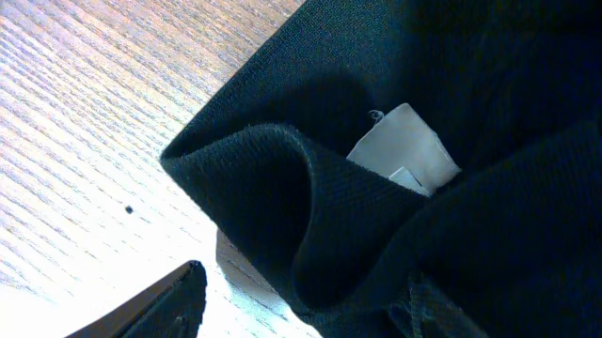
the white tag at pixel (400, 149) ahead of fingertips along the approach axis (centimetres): 1.3
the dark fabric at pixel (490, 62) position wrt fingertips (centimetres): 5.2 right, 6.2 up and 1.6 forward
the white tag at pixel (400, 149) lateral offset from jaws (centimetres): 3.0 right
